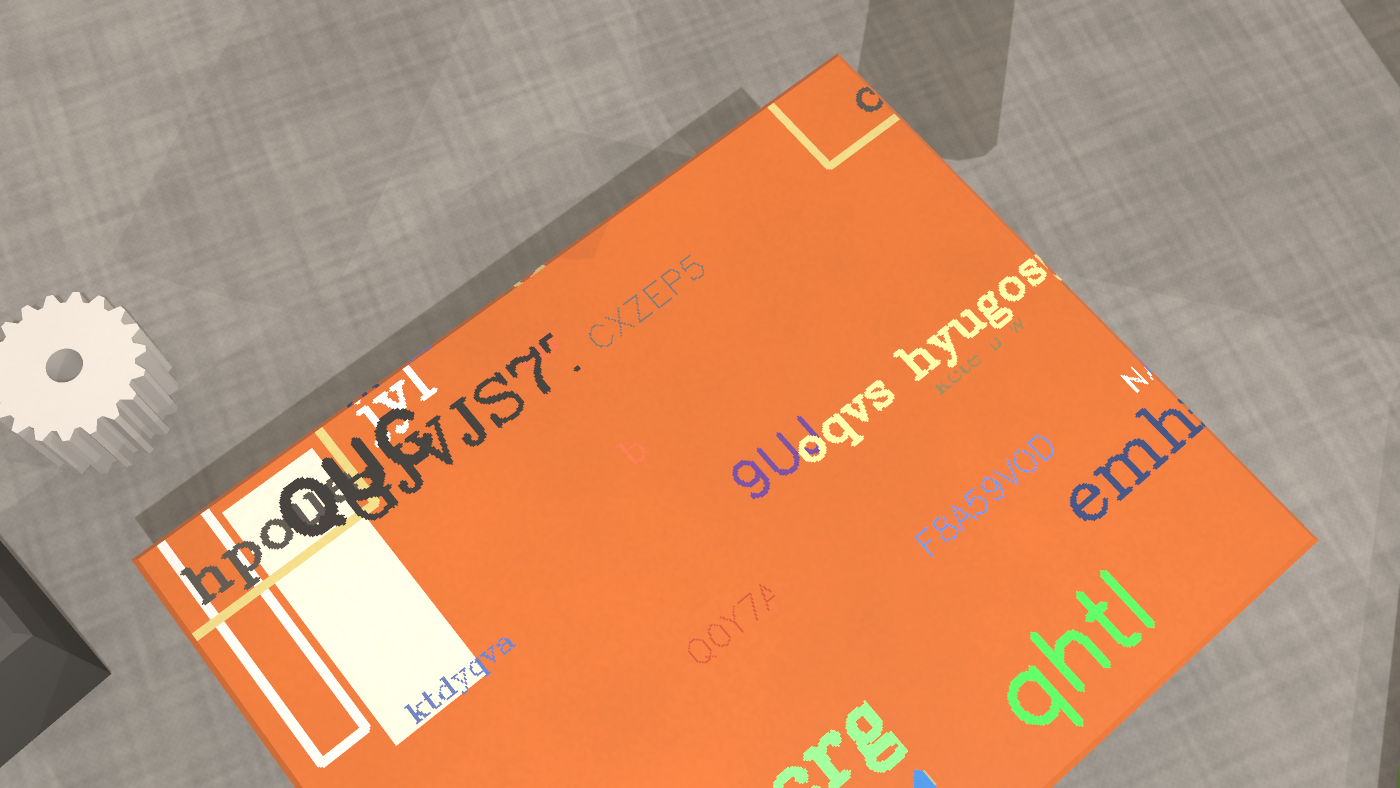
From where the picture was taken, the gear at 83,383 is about 0.22 metres away.
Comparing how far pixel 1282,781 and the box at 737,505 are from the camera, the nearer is the box at 737,505.
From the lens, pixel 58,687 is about 0.21 metres away.
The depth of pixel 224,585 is 0.18 metres.
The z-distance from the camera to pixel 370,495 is 0.19 metres.
